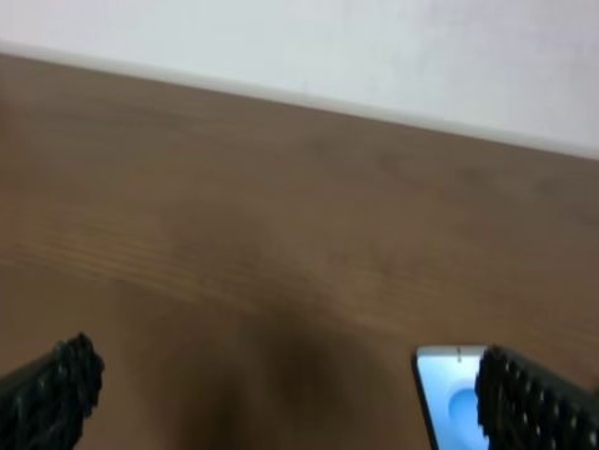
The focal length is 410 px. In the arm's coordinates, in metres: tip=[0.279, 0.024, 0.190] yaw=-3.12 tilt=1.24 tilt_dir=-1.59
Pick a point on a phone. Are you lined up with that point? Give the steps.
Phone: pixel (443, 364)
Where the gripper would land if lowered vertically: below the picture
Error right in the picture ≈ 0.145 m
Error up in the picture ≈ 0.104 m
Picture right, in the arm's axes = (cos(yaw), sin(yaw)) = (cos(-3.12), sin(-3.12)) = (-1.000, -0.022)
Picture up, in the arm's axes = (-sin(yaw), cos(yaw)) = (0.022, -1.000)
Move = error right · picture right + error up · picture up = 0.145 · (-1.000, -0.022) + 0.104 · (0.022, -1.000) = (-0.143, -0.107) m
Goal = tip + move = (0.279, 0.024) + (-0.143, -0.107) = (0.136, -0.083) m
Distance to move = √((-0.143)² + (-0.107)²) = 0.179 m
Lined up (within 0.02 m)? 0.179 ≥ 0.02, so no
